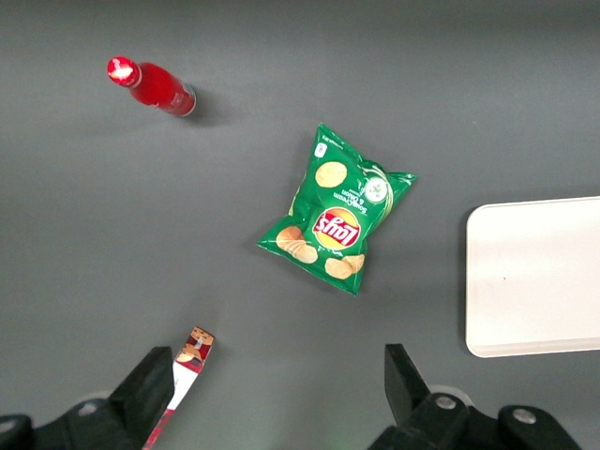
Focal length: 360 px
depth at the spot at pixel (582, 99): 0.556 meters.
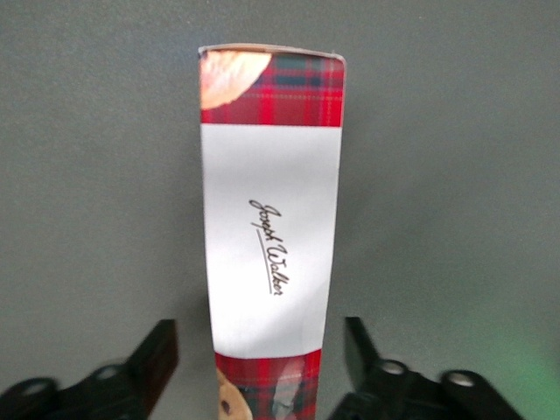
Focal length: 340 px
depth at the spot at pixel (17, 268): 0.187 meters.
